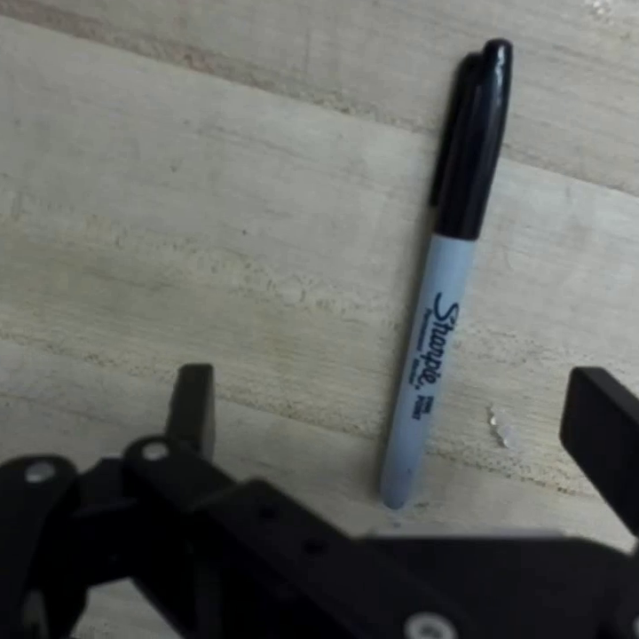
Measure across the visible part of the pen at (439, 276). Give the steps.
Physical size ≈ 13.5 cm
Edge pixels: (386, 504), (495, 40)
Size in the image = √((495 - 386)² + (504 - 40)²) = 477 px
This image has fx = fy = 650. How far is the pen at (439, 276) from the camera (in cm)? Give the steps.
Distance from the camera = focal length × physical size / size in the image = 650 × 13.5 / 477 = 18.4 cm
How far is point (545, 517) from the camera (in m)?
0.209
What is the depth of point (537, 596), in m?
0.085
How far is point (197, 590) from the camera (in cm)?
9.7
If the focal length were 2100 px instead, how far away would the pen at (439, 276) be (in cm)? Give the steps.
Distance from the camera = focal length × physical size / size in the image = 2100 × 13.5 / 477 = 59.4 cm
